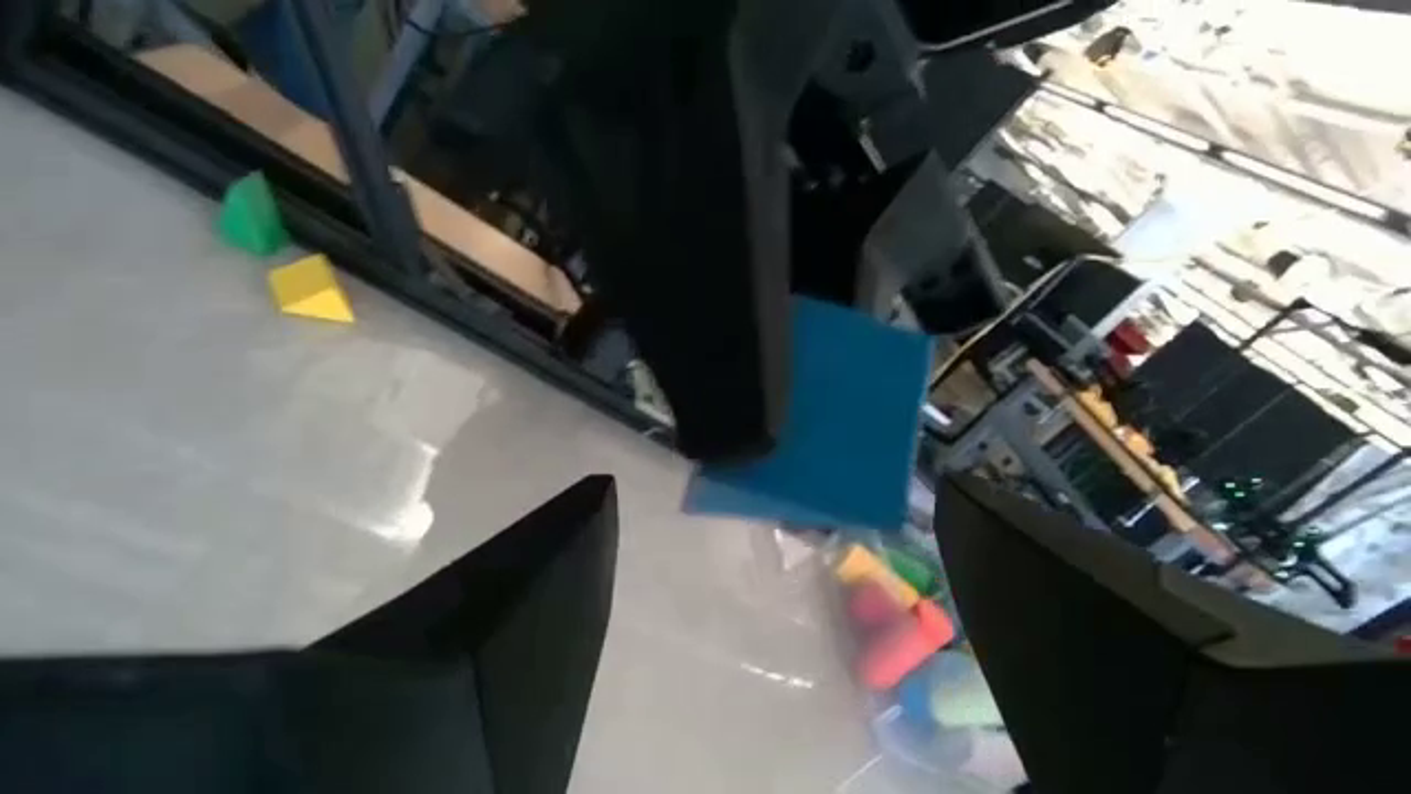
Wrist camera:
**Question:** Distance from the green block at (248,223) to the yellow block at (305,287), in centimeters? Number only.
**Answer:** 4.7

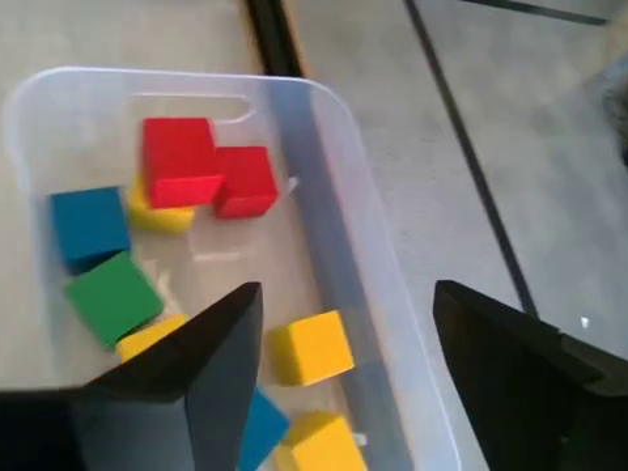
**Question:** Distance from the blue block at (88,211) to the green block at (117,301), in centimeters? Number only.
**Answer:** 4.3

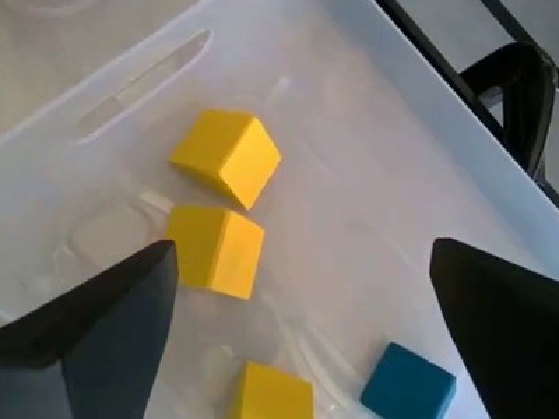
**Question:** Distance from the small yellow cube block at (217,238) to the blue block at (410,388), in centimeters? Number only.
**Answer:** 10.7

